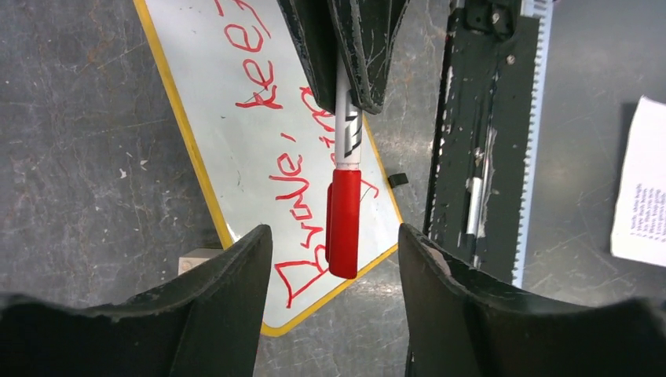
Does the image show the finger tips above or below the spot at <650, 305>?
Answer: Above.
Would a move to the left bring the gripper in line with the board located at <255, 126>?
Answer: Yes.
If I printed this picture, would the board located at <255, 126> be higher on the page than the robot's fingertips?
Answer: Yes.
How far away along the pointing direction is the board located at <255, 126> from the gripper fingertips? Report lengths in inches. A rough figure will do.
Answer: 5
